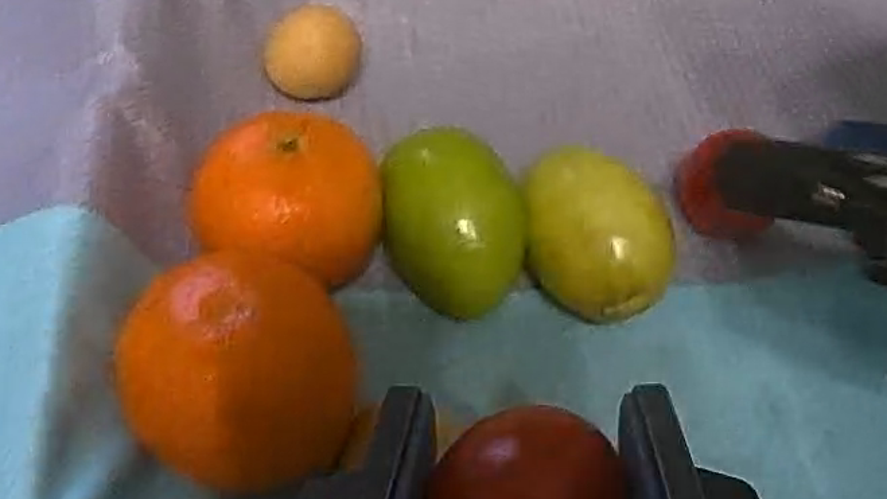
To slide the green fruit at <452, 205> until it touches the small tan-yellow round fruit at <310, 54>, which way, right or left, must the green fruit at <452, 205> be pushed as seen in the image? left
A speaker who always confuses left and right asks for 'the right one' of the green fruit at <452, 205> and the small tan-yellow round fruit at <310, 54> in this picture. Which do they actually want, the small tan-yellow round fruit at <310, 54> or the green fruit at <452, 205>? the small tan-yellow round fruit
Reading the image from its top edge downward, does the green fruit at <452, 205> come before the small tan-yellow round fruit at <310, 54>? no
If the robot must leave behind whichever item appears nearer the top of the photo, which of the green fruit at <452, 205> or the small tan-yellow round fruit at <310, 54> does it take? the green fruit
